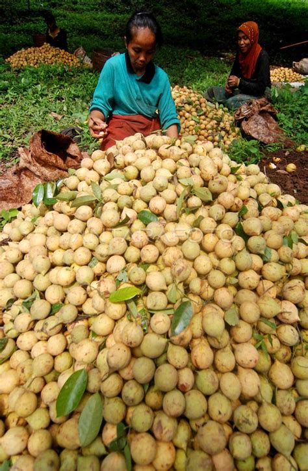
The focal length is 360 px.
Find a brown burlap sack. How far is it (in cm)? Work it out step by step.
Pixel: (260, 121)
Edges: (242, 105), (290, 145)
Span in pixels = √((290 − 242)² + (145 − 105)²) = 62 px
Real span ≈ 49.5 cm
Distance from the camera = focal length × real span ÷ span in pixels = 360 × 49.5 ÷ 62 = 287.4 cm
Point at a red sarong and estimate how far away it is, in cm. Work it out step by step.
Pixel: (128, 127)
Edges: (102, 139), (158, 118)
Span in pixels = √((158 − 102)² + (139 − 118)²) = 60 px
Real span ≈ 34.7 cm
Distance from the camera = focal length × real span ÷ span in pixels = 360 × 34.7 ÷ 60 = 208.2 cm
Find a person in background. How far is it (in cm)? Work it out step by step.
Pixel: (134, 88)
Edges: (123, 138), (148, 13)
Span in pixels = √((148 − 123)² + (138 − 13)²) = 127 px
Real span ≈ 72.3 cm
Distance from the camera = focal length × real span ÷ span in pixels = 360 × 72.3 ÷ 127 = 204.9 cm
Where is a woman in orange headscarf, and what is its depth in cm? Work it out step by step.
Pixel: (245, 71)
Edges: (232, 108), (257, 25)
Span in pixels = √((257 − 232)² + (108 − 25)²) = 87 px
Real span ≈ 76.5 cm
Distance from the camera = focal length × real span ÷ span in pixels = 360 × 76.5 ÷ 87 = 316.6 cm
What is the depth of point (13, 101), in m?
3.14
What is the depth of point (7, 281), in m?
1.35
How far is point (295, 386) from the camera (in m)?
1.19
